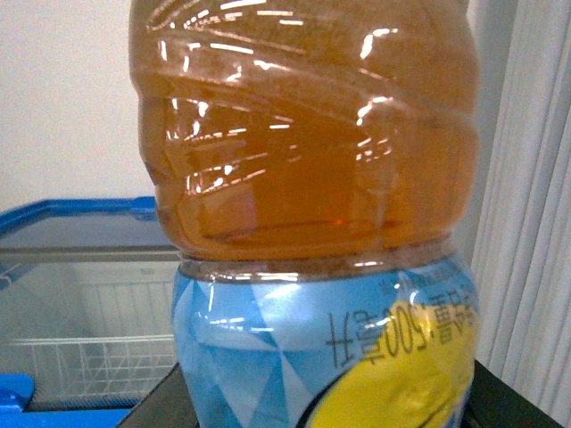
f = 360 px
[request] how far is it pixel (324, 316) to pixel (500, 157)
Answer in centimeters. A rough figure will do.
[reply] 67 cm
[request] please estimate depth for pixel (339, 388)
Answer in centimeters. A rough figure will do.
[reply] 7 cm
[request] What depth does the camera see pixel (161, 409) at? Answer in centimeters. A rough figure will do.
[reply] 7 cm
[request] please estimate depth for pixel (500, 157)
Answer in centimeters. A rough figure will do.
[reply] 62 cm
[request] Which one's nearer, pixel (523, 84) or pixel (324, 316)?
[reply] pixel (324, 316)
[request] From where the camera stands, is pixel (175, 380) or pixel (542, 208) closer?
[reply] pixel (175, 380)
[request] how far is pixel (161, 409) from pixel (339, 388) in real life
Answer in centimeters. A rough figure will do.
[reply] 4 cm
